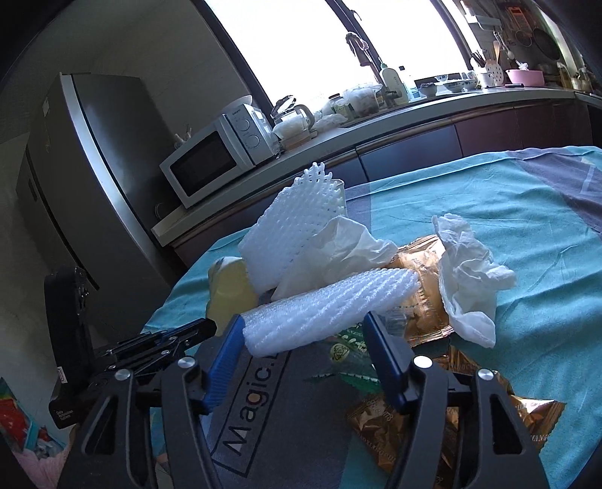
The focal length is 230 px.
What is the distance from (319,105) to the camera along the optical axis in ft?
3.366

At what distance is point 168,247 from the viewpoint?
80.7 cm

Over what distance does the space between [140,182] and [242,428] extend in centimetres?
98.5

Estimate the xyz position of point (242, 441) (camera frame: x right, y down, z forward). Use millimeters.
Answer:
(-45, 132, 125)

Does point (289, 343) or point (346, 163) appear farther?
point (346, 163)

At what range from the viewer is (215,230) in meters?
0.733

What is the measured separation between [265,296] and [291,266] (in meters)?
0.036

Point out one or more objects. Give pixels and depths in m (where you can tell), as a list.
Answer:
- rolled foam net [331,309]
- fridge [75,188]
- pinched cup [230,290]: 0.199 m

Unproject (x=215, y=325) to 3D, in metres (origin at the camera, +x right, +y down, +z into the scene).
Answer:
(-0.078, 0.058, 0.187)

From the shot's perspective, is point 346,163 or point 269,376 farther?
point 346,163

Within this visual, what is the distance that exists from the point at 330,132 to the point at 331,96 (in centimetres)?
42.4

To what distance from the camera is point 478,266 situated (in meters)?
0.107

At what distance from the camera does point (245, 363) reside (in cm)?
18.9

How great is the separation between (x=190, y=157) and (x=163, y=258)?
42.0 cm

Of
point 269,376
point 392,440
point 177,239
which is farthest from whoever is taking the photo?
point 177,239

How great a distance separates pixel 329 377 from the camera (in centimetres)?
14.5

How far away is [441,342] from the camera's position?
12.2cm

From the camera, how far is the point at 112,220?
610mm
